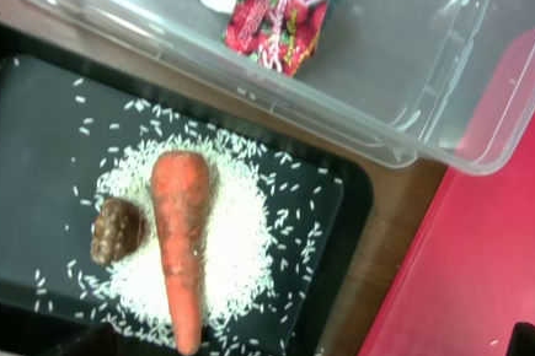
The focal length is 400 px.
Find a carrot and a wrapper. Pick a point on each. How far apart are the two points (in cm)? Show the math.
Carrot: pixel (178, 257), depth ≈ 26.1 cm
Wrapper: pixel (279, 25), depth ≈ 26.0 cm
Gap across the image ≈ 16.6 cm
Depth gap = 26.1 − 26.0 = 0.1 cm
Straight-line distance = √(gap across the image² + depth gap²) = √(16.6² + 0.1²) = 16.6 cm
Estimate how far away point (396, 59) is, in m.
0.303
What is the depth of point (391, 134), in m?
0.212
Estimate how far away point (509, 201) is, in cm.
33.6
